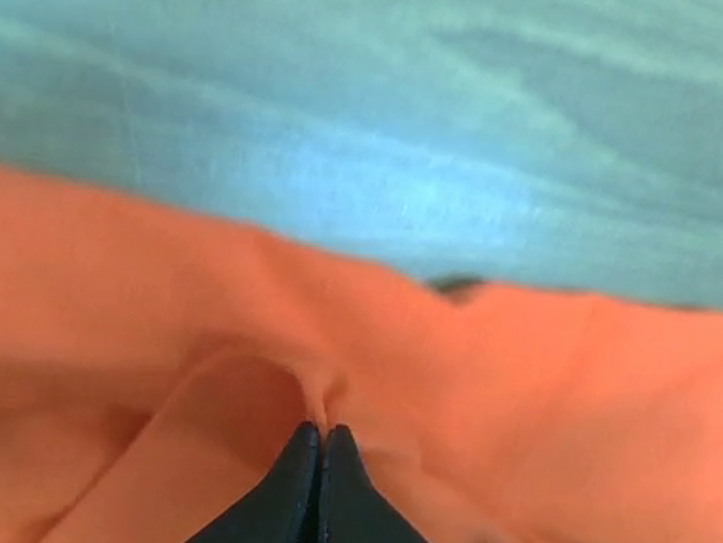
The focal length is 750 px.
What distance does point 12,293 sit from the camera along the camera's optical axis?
0.15m

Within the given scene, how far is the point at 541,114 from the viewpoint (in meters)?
0.21

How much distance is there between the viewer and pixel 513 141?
21.1cm

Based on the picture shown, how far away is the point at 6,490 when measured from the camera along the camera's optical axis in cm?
15.4

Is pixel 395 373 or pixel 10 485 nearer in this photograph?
pixel 10 485

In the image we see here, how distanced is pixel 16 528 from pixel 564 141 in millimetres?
174

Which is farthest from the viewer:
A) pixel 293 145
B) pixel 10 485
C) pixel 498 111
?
pixel 498 111

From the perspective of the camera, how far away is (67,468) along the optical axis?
0.16 m

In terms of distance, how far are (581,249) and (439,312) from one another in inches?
2.39

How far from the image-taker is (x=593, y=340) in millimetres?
227

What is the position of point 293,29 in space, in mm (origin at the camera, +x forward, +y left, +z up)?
(179, 16, 56)

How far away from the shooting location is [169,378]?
0.17 meters

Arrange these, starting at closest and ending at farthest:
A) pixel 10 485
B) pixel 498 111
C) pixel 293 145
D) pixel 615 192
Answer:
pixel 10 485 → pixel 293 145 → pixel 498 111 → pixel 615 192

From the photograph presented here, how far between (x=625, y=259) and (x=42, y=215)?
170 millimetres

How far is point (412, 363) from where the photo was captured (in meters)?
0.19

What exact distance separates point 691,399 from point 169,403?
0.584ft

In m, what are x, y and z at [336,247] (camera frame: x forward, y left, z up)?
(0.192, 0.006, 0.006)

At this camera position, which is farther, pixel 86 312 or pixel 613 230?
pixel 613 230

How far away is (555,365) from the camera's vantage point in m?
0.22

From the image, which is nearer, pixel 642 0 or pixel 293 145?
pixel 293 145

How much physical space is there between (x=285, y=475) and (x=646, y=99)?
17.4cm

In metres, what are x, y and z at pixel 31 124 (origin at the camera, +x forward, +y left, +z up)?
(0.158, 0.069, 0.031)

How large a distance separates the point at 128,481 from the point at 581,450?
0.14 meters
